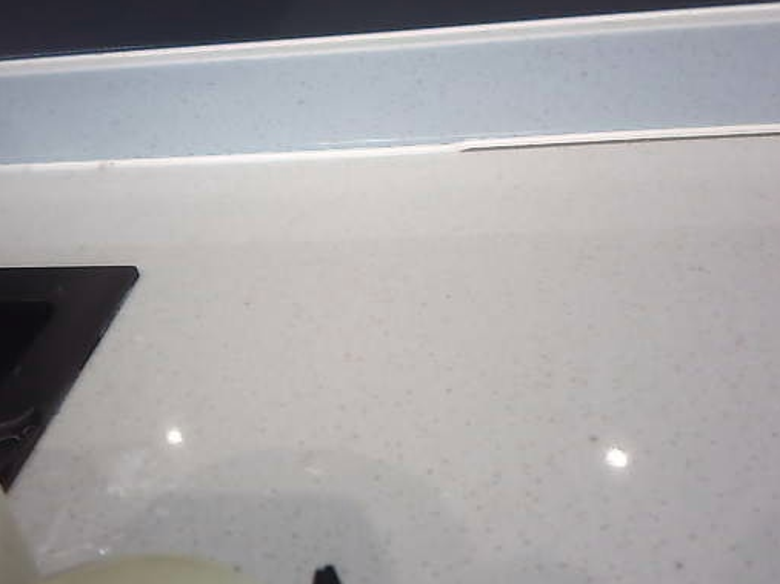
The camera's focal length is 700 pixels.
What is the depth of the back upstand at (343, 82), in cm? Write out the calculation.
Real size ≈ 5.2 cm
Edge pixels: (341, 41), (348, 148)
Size in the image = √((348 − 341)² + (148 − 41)²) = 107 px
Distance = focal length × real size ÷ size in the image = 700 × 5.2 ÷ 107 = 34.0 cm
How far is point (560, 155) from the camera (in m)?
0.341
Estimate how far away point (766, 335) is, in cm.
22.9
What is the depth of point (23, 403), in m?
0.238
